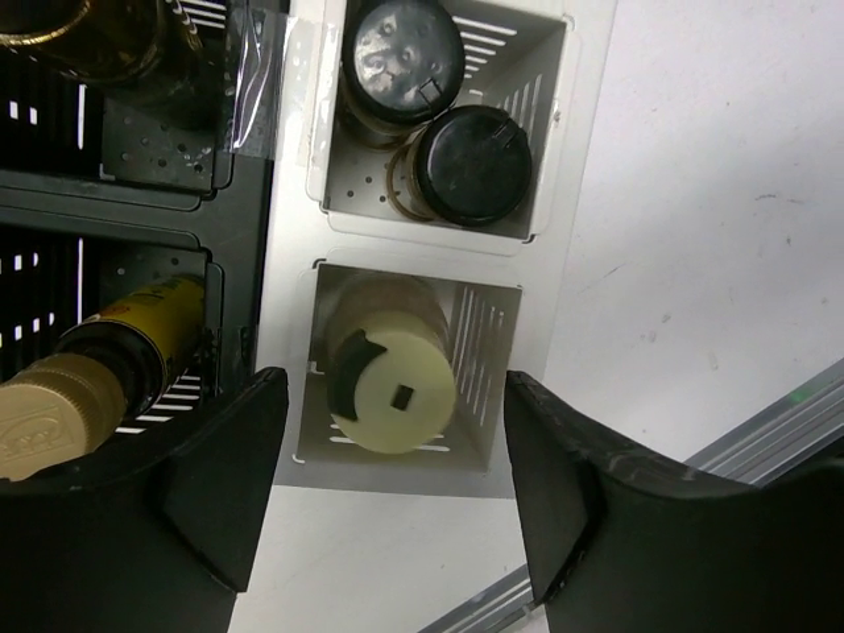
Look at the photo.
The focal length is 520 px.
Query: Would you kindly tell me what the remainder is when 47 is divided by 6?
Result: The remainder is 5
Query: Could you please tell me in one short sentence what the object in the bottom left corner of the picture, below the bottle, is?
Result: It is a black gripper finger.
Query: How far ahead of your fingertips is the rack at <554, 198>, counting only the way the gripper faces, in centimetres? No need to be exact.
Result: 7 cm
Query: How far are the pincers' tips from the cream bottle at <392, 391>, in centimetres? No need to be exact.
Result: 3 cm
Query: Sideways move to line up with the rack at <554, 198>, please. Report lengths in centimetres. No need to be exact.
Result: 6 cm right
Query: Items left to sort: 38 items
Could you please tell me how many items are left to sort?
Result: 38 items
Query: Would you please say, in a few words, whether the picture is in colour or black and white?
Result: In colour
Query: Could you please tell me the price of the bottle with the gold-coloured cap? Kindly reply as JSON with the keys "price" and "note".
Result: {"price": null, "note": "The price can't be told from the photo."}
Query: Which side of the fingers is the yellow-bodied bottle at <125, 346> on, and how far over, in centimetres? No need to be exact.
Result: 9 cm left
